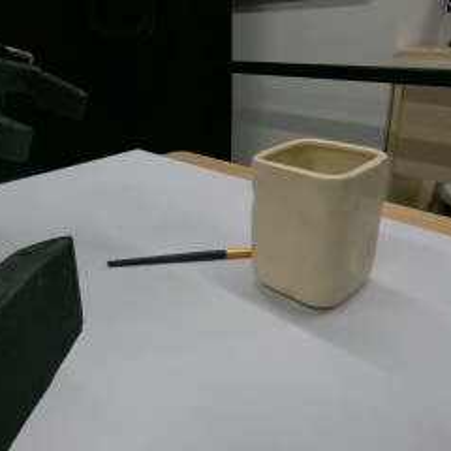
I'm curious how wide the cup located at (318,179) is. Around 9.3 cm
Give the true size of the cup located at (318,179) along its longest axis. Around 13.4 cm
